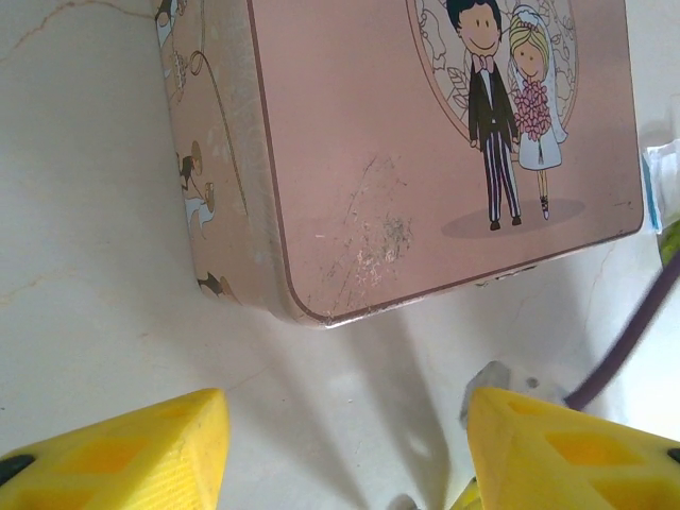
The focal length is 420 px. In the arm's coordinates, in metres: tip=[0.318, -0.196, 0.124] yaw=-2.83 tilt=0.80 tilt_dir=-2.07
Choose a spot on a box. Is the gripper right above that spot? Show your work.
Box: at (384, 154)
Where the gripper would land: (198, 350)
Error right in the image ≈ 0.029 m
Error up in the image ≈ 0.068 m
Image right, in the arm's axes = (cos(yaw), sin(yaw)) = (cos(-2.83), sin(-2.83)) = (-0.952, -0.307)
Image up, in the arm's axes = (-sin(yaw), cos(yaw)) = (0.307, -0.952)
Move = error right · image right + error up · image up = 0.029 · (-0.952, -0.307) + 0.068 · (0.307, -0.952) = (-0.007, -0.074) m
Goal = tip + move = (0.318, -0.196) + (-0.007, -0.074) = (0.311, -0.270) m
Length of the move = √((-0.007)² + (-0.074)²) = 0.074 m
Lined up (within 0.02 m)? 0.074 ≥ 0.02, so no
